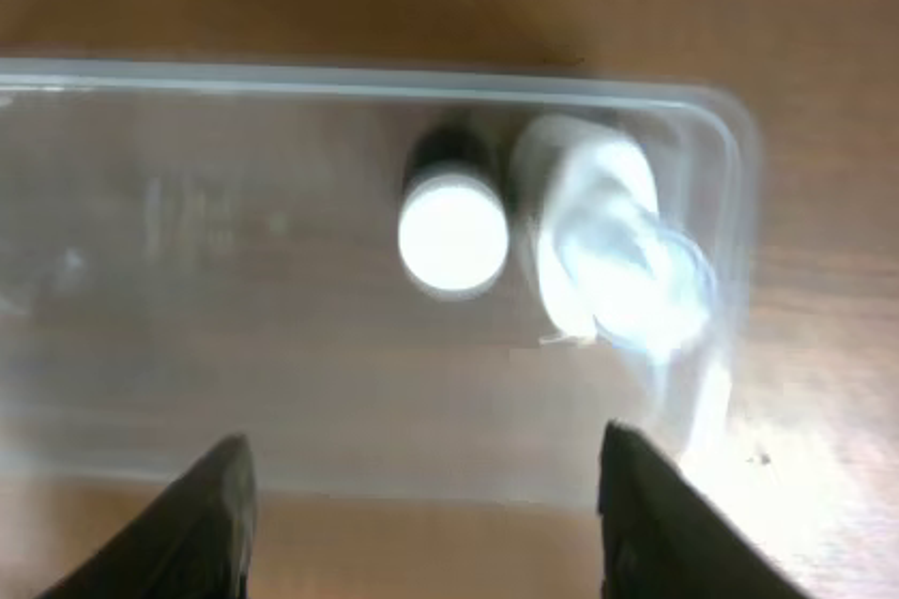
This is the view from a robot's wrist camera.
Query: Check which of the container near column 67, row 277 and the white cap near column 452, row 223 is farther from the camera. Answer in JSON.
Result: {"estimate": "container"}
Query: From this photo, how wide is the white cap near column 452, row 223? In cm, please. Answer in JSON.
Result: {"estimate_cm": 2.9}
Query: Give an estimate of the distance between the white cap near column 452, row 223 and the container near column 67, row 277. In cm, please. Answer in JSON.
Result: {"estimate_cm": 21.8}
